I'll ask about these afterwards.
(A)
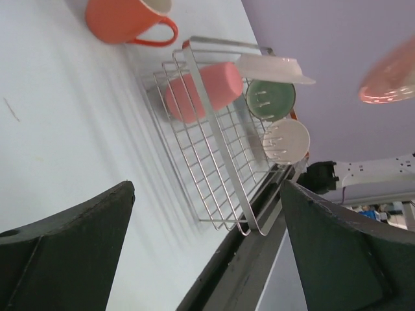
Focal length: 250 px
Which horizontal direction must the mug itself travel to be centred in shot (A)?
right
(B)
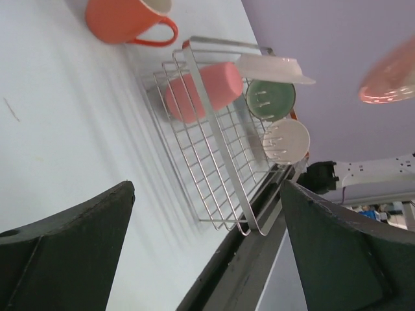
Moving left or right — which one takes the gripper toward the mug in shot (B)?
left
